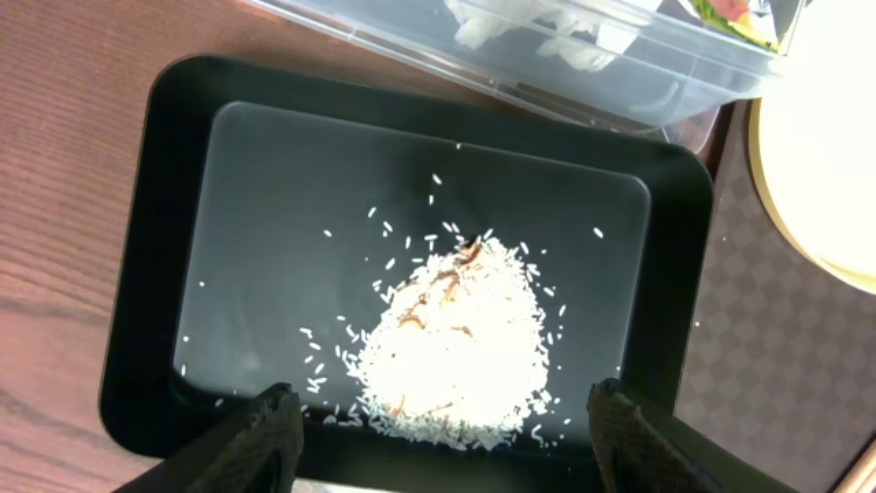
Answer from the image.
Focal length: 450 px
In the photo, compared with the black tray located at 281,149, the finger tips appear lower.
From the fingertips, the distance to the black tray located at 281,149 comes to 7.5 inches.
